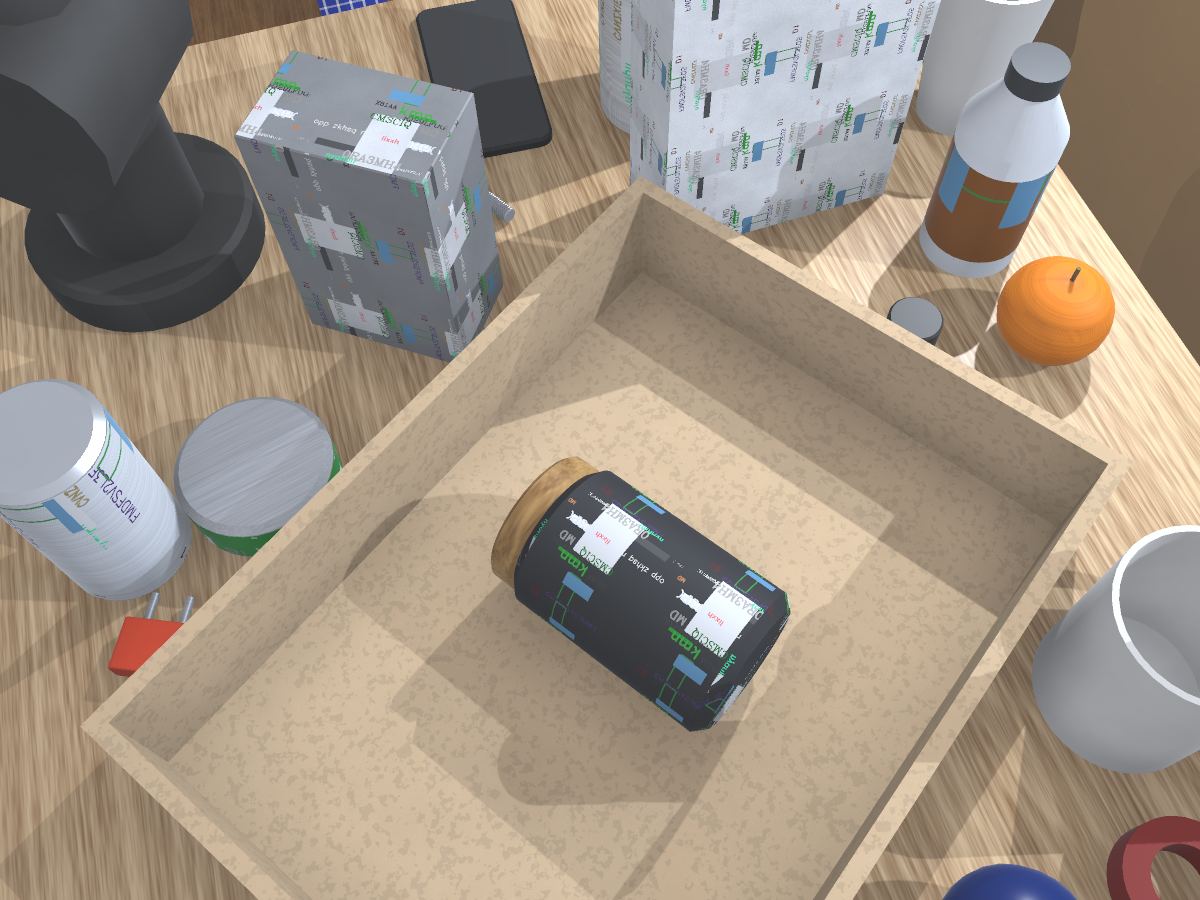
The can at (252, 470) has a depth from the camera of fifty-nine centimetres.
From where the picture was taken, the jar at (639, 590) is about fifty centimetres away.
The phone at (489, 70) has a depth from the camera of seventy-seven centimetres.
The photo places the box at (377, 202) at a depth of fifty-five centimetres.
